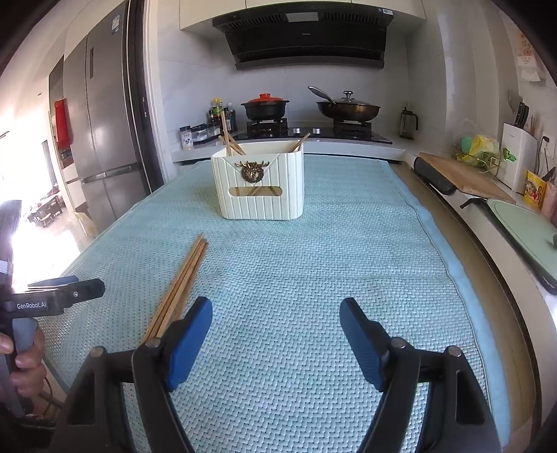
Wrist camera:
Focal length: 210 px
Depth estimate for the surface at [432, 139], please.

about 73.5 centimetres

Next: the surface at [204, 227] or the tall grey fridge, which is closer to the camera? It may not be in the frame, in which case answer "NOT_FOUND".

the surface at [204, 227]

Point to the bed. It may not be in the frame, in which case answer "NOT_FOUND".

NOT_FOUND

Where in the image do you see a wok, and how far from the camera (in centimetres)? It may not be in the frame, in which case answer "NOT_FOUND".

[348, 109], 76.9 centimetres

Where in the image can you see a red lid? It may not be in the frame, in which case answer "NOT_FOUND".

[265, 99]

